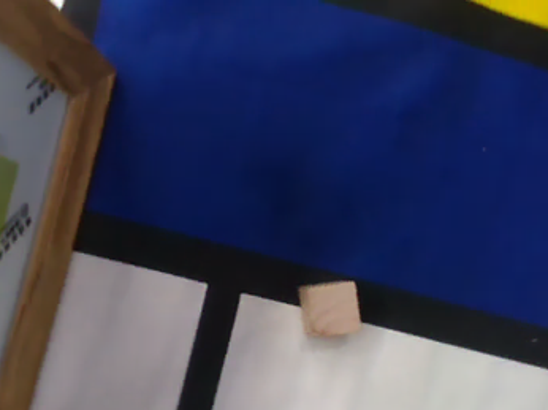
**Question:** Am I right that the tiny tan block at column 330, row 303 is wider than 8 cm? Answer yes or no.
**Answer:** no

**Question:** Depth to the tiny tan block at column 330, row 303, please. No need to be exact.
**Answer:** about 42 cm

